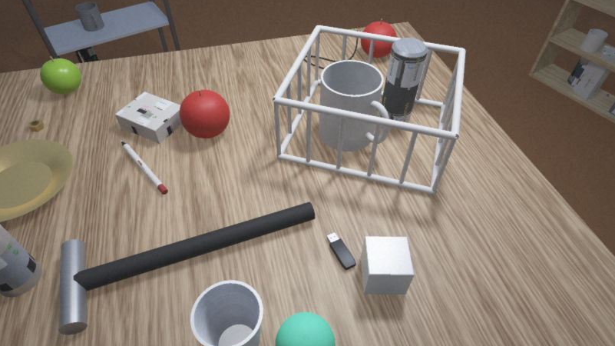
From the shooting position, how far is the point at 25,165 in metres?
0.595

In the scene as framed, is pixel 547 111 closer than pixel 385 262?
No

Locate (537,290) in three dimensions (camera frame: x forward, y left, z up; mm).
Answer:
(473, -275, -140)

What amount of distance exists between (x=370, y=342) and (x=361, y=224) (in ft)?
0.513

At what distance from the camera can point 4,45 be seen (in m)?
2.215

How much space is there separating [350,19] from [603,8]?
4.193 feet

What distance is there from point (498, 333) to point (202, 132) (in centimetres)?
47.6

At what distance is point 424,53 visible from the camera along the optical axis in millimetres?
581

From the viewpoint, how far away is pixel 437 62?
803mm

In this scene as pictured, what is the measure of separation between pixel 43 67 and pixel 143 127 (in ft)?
0.773

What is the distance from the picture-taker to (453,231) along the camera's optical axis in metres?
0.528

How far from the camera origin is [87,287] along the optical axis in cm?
45.2

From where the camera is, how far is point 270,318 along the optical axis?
1.465ft

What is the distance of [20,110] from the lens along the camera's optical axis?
0.689m

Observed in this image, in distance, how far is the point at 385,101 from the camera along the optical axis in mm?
653

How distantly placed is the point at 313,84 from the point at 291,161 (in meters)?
0.193

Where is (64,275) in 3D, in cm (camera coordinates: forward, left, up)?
(45.1, 27.9, -11.8)

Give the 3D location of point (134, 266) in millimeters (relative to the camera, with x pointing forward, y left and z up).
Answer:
(464, 204, -110)

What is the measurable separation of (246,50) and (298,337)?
0.624m
